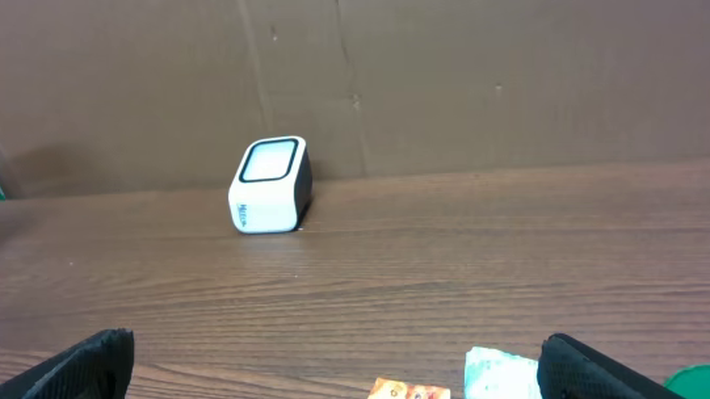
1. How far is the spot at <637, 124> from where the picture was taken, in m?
About 0.541 meters.
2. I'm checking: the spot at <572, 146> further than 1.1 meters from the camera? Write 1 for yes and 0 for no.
0
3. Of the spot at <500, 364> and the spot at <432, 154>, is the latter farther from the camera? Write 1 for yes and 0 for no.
1
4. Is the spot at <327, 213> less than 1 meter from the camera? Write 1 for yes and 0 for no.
1
